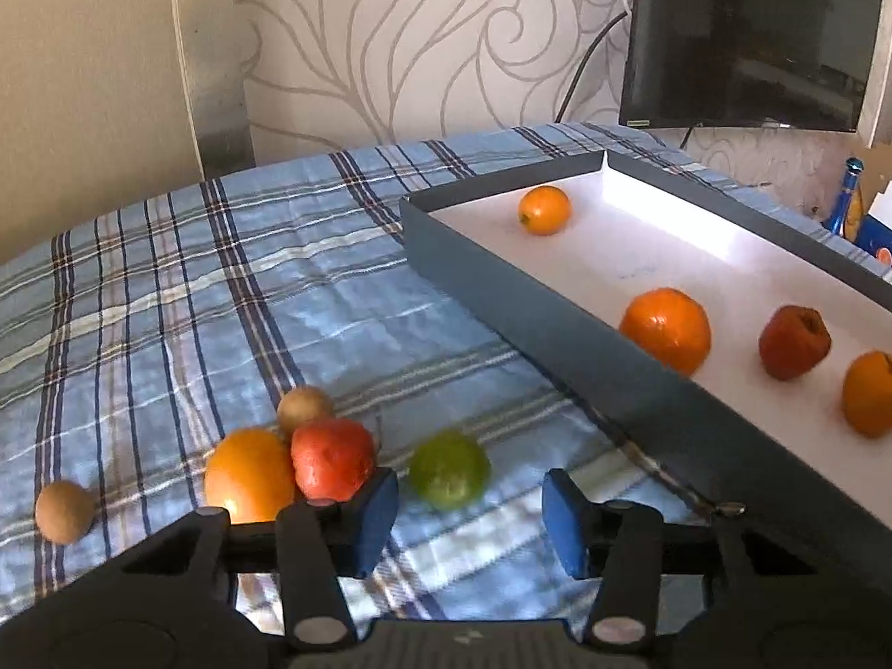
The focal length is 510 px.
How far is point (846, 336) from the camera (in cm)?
23.5
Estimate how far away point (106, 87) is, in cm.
30.8
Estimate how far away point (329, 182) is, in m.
0.358
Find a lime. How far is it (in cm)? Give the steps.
Location: (451, 467)
Edges: (419, 494), (481, 448)
Size in pixels = √((481 - 419)² + (494 - 448)²) = 77 px
Actual size ≈ 2.5 cm
Depth = focal length × actual size / size in pixels = 510 × 2.5 / 77 = 16.6 cm
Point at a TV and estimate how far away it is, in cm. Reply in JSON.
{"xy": [744, 30], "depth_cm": 57.2}
